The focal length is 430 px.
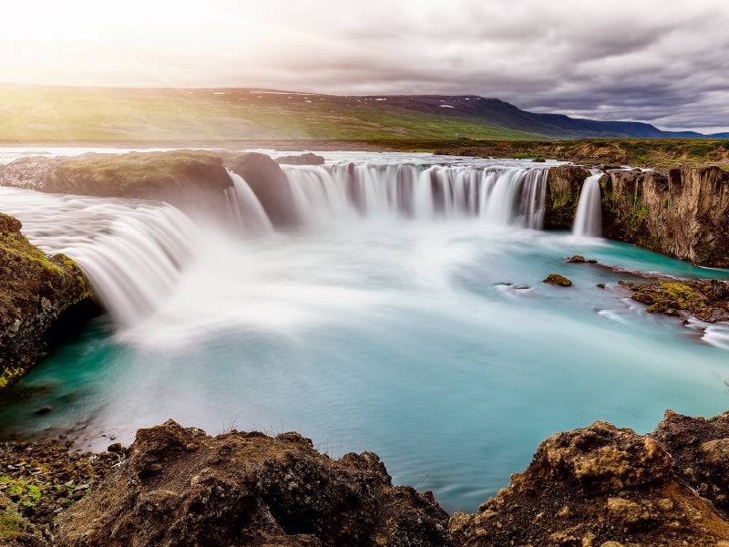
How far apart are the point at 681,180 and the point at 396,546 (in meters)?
24.9

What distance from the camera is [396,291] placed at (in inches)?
725

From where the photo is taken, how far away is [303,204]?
32.2m

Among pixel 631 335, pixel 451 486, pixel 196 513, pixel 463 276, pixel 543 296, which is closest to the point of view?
pixel 196 513

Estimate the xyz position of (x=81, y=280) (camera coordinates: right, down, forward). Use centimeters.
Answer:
(-824, 20, 1245)

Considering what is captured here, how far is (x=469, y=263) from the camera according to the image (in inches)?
902

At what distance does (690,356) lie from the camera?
12.6 metres

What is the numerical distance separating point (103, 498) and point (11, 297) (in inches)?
319

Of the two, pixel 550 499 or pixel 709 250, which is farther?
pixel 709 250

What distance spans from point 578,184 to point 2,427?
30644 mm

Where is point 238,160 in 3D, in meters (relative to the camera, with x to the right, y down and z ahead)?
(-8.63, -7.70, 29.25)

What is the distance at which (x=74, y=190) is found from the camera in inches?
933

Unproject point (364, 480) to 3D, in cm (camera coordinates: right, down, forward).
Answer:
(0, 223, 461)

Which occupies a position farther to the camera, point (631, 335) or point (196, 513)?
point (631, 335)

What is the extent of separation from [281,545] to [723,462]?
3978mm

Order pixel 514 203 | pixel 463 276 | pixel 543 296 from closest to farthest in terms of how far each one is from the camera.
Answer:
1. pixel 543 296
2. pixel 463 276
3. pixel 514 203

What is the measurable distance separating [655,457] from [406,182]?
109 feet

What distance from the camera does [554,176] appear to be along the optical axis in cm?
2920

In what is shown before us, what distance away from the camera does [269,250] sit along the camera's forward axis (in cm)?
2405

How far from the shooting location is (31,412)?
28.2 feet

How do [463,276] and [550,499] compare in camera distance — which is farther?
[463,276]

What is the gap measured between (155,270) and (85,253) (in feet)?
8.89

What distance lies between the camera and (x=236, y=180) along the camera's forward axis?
2794 cm
